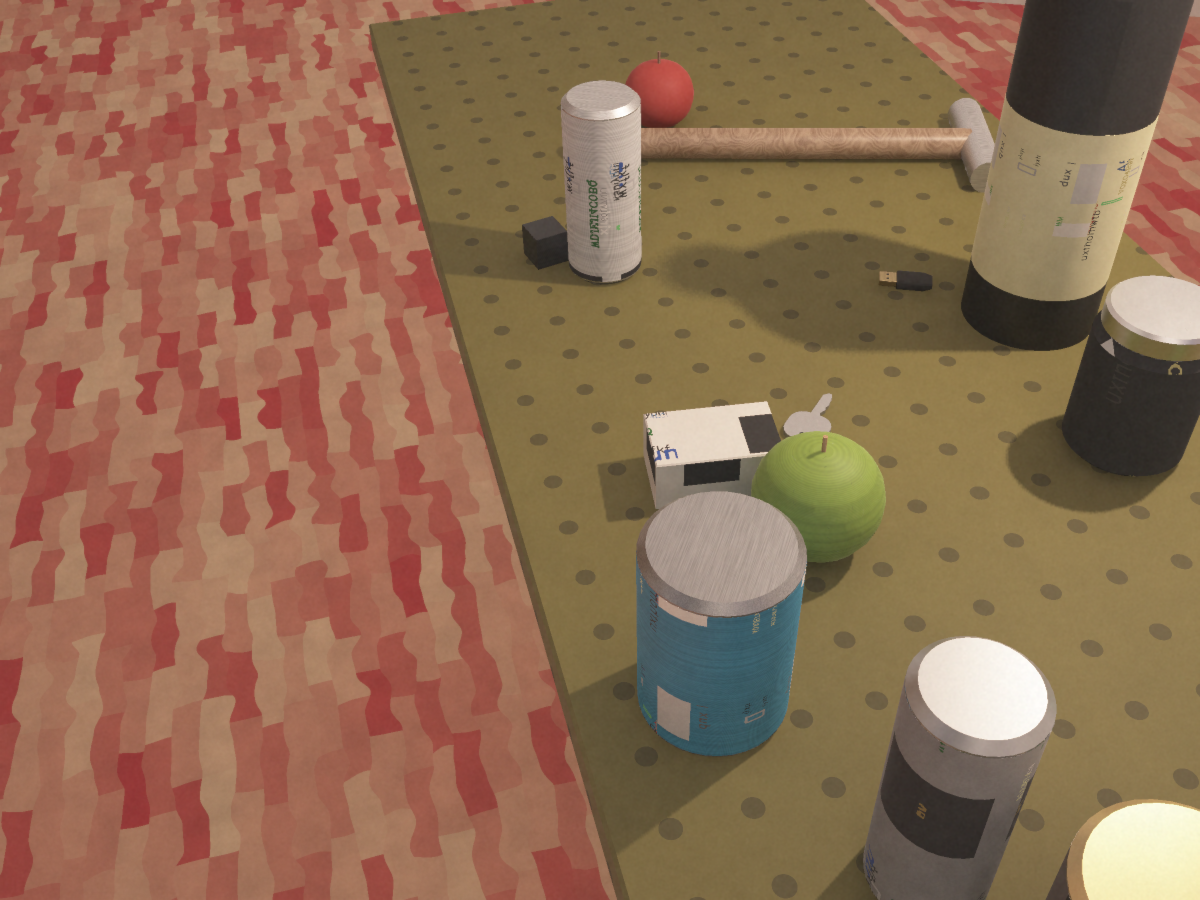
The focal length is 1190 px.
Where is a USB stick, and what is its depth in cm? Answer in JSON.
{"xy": [906, 280], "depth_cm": 83.9}
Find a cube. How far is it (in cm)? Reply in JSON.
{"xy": [545, 242], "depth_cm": 86.2}
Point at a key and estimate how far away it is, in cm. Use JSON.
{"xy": [809, 419], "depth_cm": 73.7}
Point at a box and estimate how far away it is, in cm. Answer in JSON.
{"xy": [706, 449], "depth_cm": 67.3}
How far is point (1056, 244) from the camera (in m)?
0.73
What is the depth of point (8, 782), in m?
1.52
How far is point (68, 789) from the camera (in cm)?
150.6
